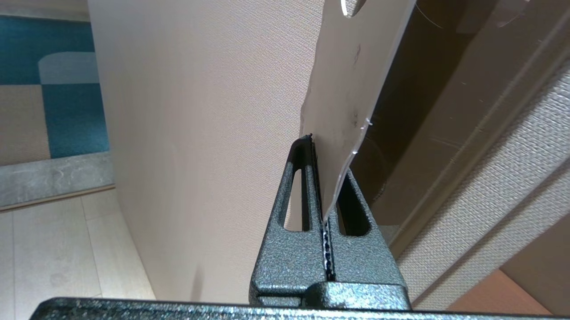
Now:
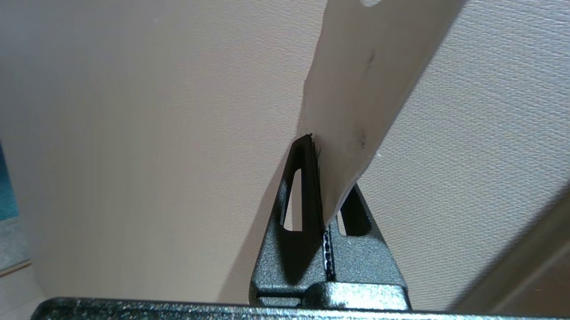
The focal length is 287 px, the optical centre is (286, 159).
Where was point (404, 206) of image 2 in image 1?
[278, 85]
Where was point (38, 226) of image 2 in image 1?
[118, 153]
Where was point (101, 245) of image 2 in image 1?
[148, 159]
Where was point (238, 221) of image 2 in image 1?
[210, 119]
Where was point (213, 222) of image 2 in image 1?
[199, 123]
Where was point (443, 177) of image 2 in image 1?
[292, 57]
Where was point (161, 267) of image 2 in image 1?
[176, 169]
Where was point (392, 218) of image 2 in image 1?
[274, 96]
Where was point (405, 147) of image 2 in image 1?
[276, 39]
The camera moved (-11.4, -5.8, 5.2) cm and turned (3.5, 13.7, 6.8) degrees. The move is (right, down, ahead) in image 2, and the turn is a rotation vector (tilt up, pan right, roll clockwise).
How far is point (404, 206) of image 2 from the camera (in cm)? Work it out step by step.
Match in image 1: (278, 85)
Lens distortion: small
Corrected for the turn = (278, 85) rotated by (-3.5, -13.7, -6.8) degrees = (200, 107)
Disparity in x = 200 - 404 = -204 px
Pixels from centre = 200 - 286 = -86 px
Depth = (focal length * move right - pixels from centre * move ahead) / disparity = (287 * (-11.4) - (-86) * 5.2) / (-204) = (-3271.8 - (-447.2)) / (-204) = -2824.6 / (-204) = 13.8 cm
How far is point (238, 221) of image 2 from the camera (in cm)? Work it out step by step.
Match in image 1: (210, 119)
Lens distortion: small
Corrected for the turn = (210, 119) rotated by (-3.5, -13.7, -6.8) degrees = (127, 148)
Disparity in x = 127 - 238 = -111 px
Pixels from centre = 127 - 286 = -159 px
Depth = (focal length * move right - pixels from centre * move ahead) / disparity = (287 * (-11.4) - (-159) * 5.2) / (-111) = (-3271.8 - (-826.8)) / (-111) = -2445 / (-111) = 22.0 cm
